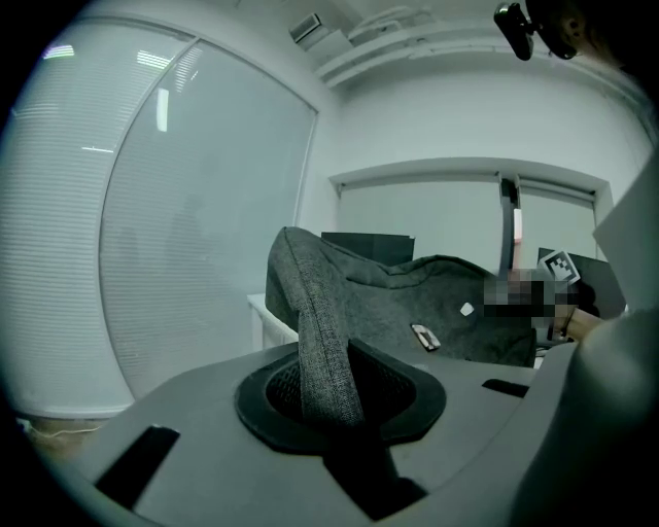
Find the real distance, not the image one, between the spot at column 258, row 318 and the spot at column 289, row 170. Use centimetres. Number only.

107.4

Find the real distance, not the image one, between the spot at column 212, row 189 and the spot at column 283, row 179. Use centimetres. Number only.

49.0

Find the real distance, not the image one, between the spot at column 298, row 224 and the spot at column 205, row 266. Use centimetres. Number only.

69.5

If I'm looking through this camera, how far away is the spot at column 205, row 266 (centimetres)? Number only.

71.7

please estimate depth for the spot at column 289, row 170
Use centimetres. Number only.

102.7

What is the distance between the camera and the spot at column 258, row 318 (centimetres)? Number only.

95.1

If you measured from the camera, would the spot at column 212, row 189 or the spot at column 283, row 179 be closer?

spot at column 212, row 189

